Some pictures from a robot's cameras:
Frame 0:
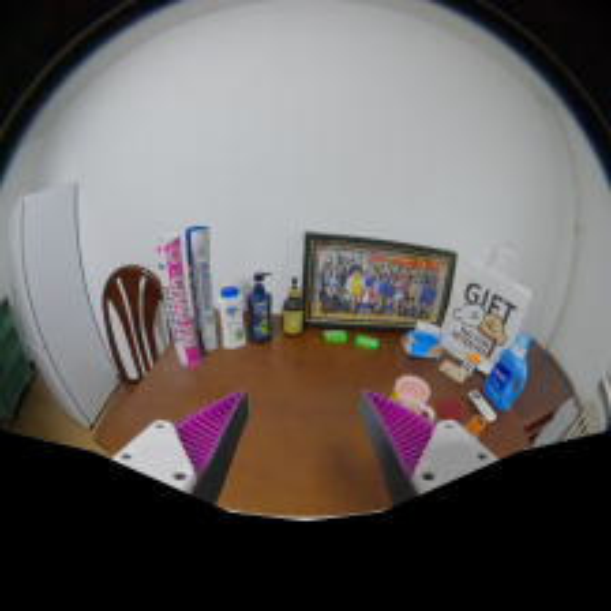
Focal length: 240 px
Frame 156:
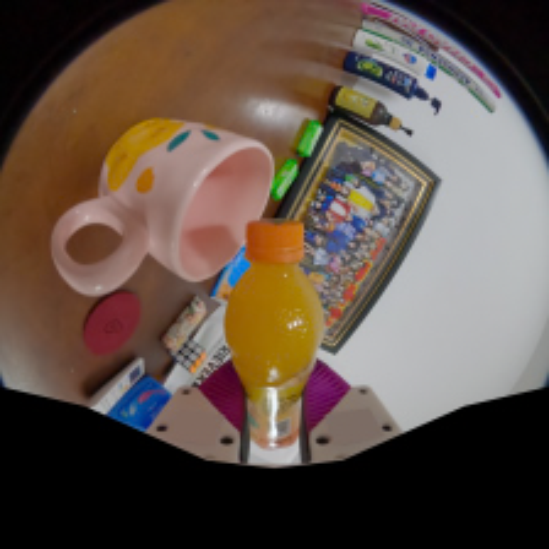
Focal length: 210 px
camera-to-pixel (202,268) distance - 13.5 cm
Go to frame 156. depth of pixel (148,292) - 23.1 cm
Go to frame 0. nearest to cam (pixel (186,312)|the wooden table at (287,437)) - the wooden table at (287,437)
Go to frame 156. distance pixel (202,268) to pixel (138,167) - 7.6 cm
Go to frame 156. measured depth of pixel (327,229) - 52.5 cm
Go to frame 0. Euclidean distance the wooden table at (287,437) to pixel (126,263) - 104.7 cm
